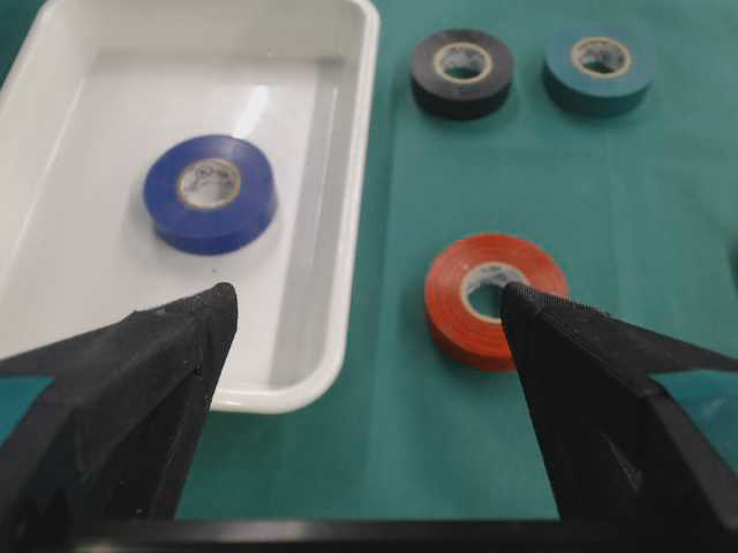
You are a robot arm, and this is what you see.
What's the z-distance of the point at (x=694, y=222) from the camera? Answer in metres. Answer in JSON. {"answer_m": 0.423}
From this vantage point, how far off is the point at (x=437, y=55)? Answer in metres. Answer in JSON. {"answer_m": 0.480}
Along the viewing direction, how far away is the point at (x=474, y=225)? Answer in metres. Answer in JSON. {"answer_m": 0.427}
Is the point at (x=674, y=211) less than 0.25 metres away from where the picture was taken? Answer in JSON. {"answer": false}
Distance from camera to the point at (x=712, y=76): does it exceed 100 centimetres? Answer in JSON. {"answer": false}
